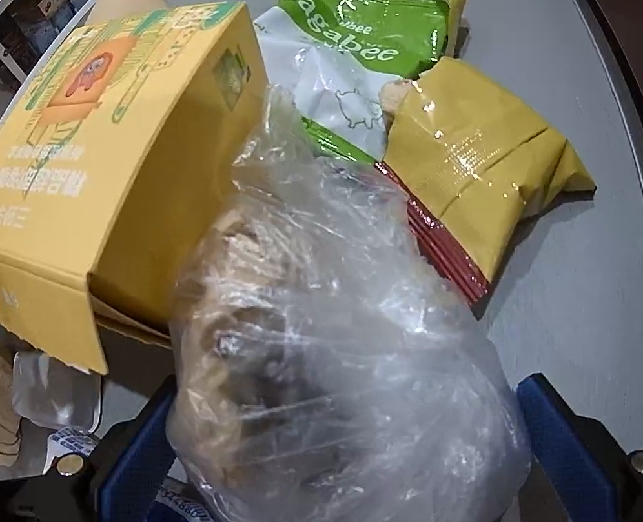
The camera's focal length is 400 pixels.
The spot at pixel (x=165, y=161) has a depth from the camera of 8.1 cm.
Relative to the camera, the spot at pixel (x=252, y=377) sits at a depth of 7.5 cm.
How much farther the spot at pixel (x=412, y=0) is than the spot at pixel (x=147, y=105) from the camera: 8.1 cm.
The spot at pixel (x=637, y=506) appears at a camera distance of 4.4 cm.
The distance between the camera and the spot at pixel (x=432, y=226) comes out to 11.5 cm.
The 3D distance between the spot at pixel (x=147, y=105) and the spot at pixel (x=165, y=161) comes to 1.4 cm.
In this image, the depth of the spot at pixel (x=204, y=227) is roughly 10.3 cm.
